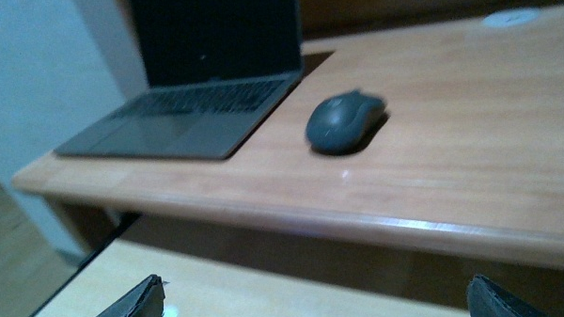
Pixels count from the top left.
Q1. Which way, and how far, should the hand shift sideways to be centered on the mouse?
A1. Approximately 41 millimetres to the right.

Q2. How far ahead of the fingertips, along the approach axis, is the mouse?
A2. 222 millimetres in the pointing direction.

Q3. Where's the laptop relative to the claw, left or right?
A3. My answer: left.

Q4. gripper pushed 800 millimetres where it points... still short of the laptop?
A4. No

